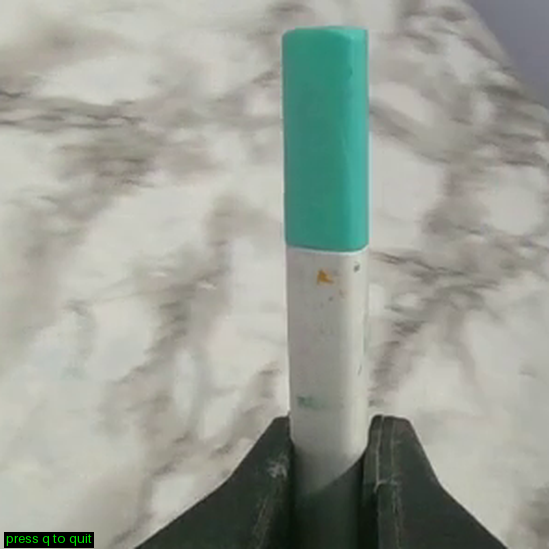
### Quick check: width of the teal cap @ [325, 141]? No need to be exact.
11 millimeters

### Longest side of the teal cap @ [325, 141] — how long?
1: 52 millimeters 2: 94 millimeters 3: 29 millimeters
3

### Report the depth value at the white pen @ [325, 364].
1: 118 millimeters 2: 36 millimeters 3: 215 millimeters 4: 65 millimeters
1

